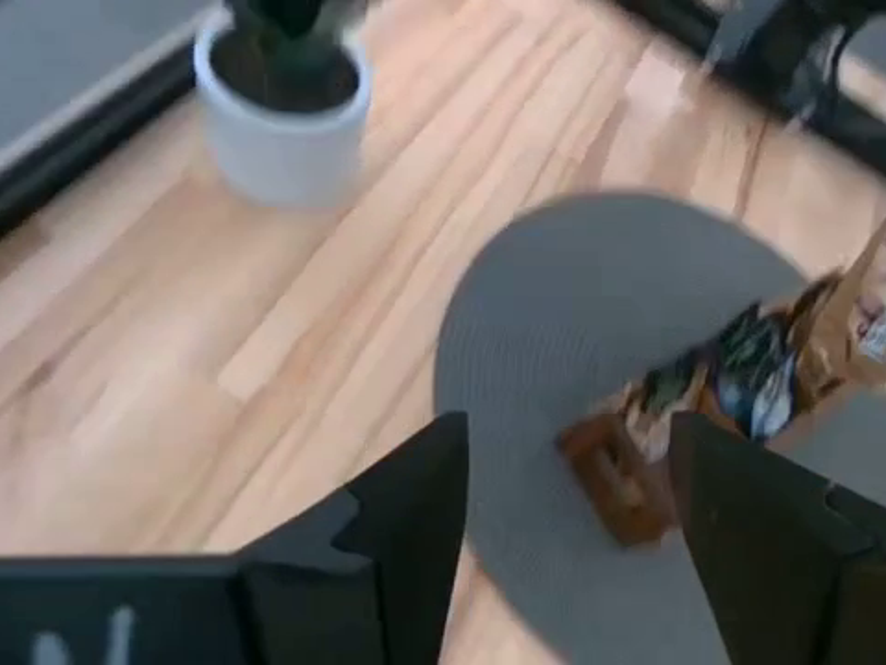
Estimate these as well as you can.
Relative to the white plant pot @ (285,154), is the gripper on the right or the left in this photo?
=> right
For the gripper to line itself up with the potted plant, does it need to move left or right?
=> left
